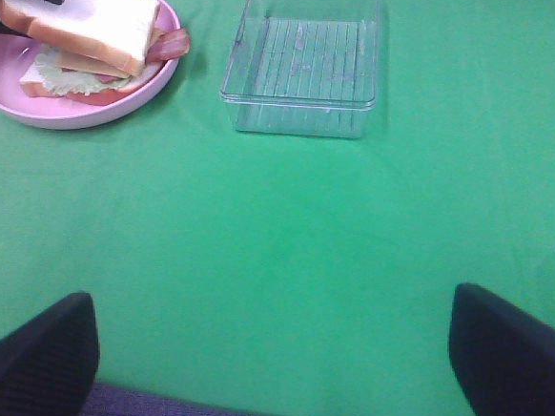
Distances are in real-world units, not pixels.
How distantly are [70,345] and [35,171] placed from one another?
14.08 inches

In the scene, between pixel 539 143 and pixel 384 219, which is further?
pixel 539 143

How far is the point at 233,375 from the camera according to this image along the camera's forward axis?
312 mm

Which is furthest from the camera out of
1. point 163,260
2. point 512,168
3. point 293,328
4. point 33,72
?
point 33,72

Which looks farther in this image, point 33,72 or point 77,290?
point 33,72

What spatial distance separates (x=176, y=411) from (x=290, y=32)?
377 mm

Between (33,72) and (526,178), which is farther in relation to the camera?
(33,72)

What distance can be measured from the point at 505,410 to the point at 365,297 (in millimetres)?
238

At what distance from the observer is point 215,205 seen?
385 millimetres

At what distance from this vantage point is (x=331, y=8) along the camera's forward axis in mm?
521

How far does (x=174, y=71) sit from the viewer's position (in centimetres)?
47.6

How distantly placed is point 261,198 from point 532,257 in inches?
7.97

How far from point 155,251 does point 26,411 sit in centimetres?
28.2

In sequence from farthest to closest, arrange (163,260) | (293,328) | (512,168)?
1. (512,168)
2. (163,260)
3. (293,328)

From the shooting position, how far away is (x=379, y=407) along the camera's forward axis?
0.30 m

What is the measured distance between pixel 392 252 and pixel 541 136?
0.17 m

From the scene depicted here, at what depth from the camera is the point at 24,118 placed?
41.9 cm

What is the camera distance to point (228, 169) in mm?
405

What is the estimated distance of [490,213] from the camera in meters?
0.37

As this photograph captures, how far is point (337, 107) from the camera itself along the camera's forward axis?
38.5 centimetres

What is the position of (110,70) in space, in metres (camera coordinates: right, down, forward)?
(-0.151, -0.124, 0.427)

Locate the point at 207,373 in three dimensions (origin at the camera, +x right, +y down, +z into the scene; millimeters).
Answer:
(-46, 108, 314)

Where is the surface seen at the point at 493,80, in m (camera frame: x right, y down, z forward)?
(0.199, -0.118, 0.445)
